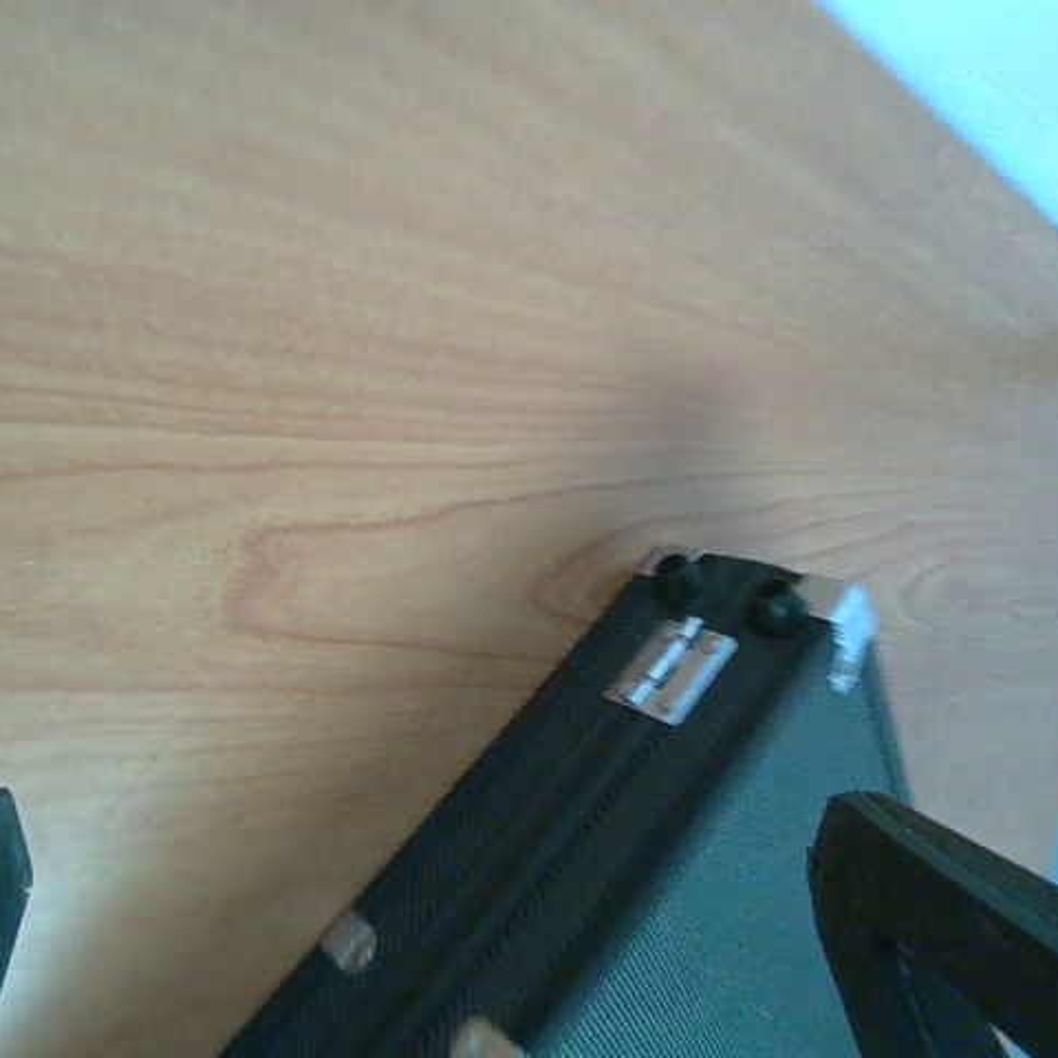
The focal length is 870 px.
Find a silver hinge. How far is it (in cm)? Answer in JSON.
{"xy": [682, 660], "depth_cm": 22.7}
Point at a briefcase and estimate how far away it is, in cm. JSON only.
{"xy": [600, 898], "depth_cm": 18.7}
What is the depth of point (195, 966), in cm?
19.6
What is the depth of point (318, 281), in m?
0.185
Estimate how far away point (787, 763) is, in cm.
21.2
